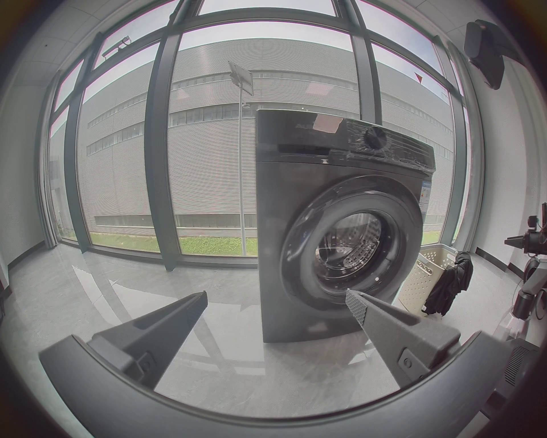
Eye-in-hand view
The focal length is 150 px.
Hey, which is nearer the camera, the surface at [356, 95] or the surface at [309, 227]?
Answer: The surface at [309, 227].
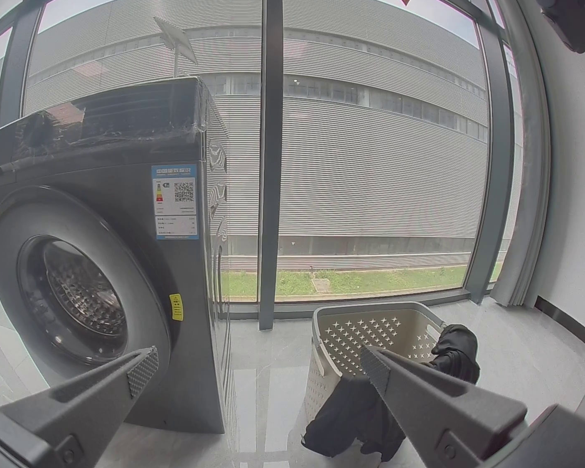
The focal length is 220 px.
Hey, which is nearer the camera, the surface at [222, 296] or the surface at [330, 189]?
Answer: The surface at [222, 296].
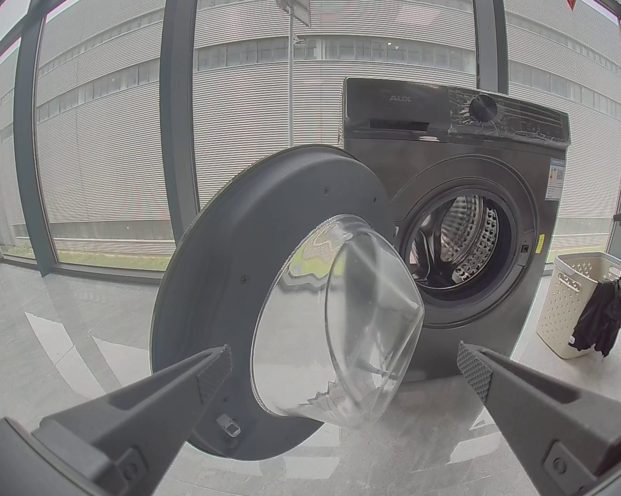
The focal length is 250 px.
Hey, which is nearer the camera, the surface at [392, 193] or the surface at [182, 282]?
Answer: The surface at [182, 282].
